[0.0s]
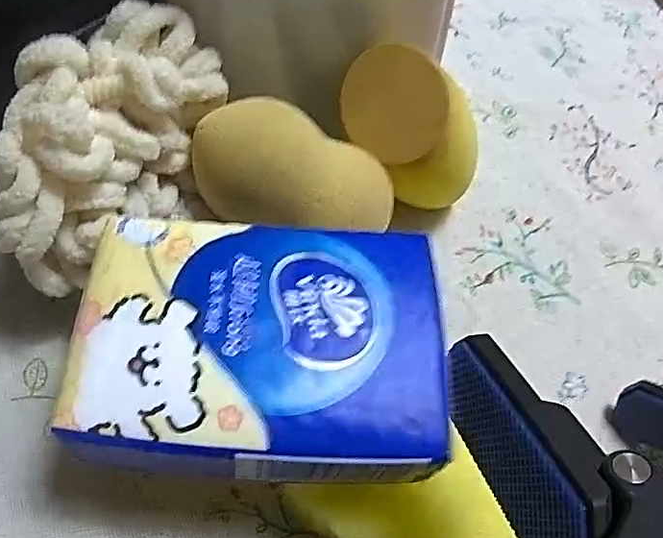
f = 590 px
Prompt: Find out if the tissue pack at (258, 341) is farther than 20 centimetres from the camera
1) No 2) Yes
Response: 1

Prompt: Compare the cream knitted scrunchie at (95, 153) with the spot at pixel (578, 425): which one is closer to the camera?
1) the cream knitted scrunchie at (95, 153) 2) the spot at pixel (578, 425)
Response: 2

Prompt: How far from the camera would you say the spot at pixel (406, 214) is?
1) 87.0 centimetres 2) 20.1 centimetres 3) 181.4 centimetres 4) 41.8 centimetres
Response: 2

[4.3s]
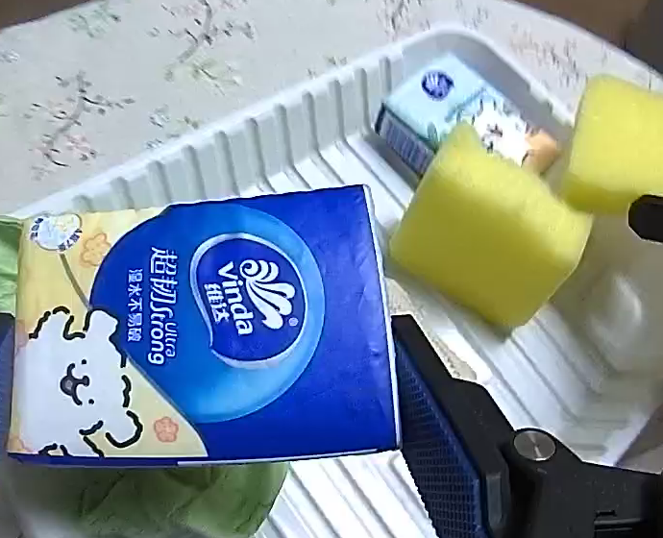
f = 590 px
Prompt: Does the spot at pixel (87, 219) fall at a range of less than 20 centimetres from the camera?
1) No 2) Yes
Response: 2

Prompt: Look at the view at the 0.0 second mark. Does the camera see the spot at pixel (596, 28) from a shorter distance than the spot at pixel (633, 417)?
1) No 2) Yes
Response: 1

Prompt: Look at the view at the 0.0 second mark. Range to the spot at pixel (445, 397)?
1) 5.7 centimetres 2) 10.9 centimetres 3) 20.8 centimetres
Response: 2

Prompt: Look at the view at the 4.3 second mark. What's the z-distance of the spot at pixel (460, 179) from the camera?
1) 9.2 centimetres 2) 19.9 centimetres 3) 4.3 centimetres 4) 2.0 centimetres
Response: 2

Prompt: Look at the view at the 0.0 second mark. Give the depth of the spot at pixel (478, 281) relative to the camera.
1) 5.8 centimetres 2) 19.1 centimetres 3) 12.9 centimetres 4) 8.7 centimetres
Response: 2

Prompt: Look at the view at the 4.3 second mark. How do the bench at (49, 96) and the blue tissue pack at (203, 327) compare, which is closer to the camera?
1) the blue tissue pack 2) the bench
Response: 1

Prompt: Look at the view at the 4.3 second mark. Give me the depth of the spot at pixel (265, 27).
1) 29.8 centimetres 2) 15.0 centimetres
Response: 1

